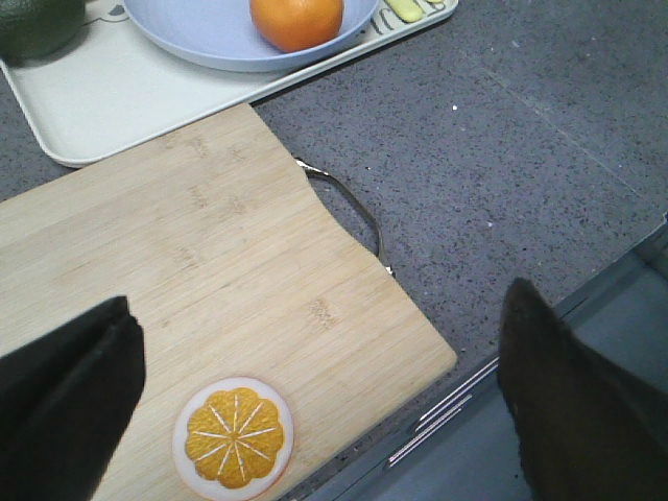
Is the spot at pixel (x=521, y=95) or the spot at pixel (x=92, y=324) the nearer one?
spot at pixel (x=92, y=324)
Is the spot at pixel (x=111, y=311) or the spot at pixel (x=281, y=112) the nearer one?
spot at pixel (x=111, y=311)
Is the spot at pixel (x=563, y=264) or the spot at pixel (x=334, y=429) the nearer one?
spot at pixel (x=334, y=429)
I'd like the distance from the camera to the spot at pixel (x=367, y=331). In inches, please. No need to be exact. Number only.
11
